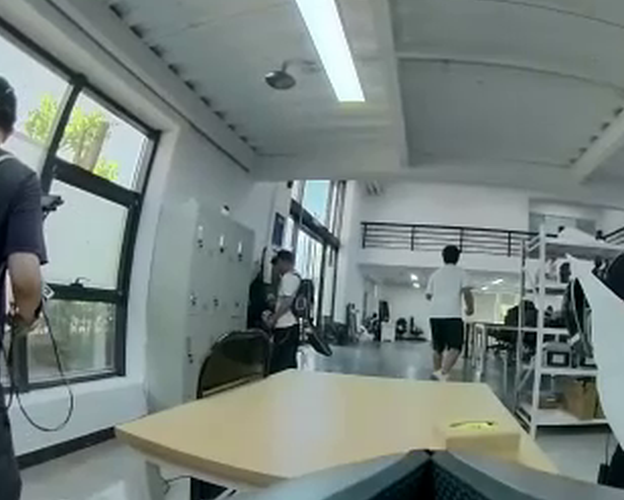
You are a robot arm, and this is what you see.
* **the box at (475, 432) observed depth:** 16.8 inches
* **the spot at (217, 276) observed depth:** 106.0 inches
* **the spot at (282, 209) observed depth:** 180.3 inches
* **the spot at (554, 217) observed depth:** 156.9 inches
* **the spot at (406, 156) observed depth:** 115.0 inches
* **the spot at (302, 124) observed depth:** 118.2 inches
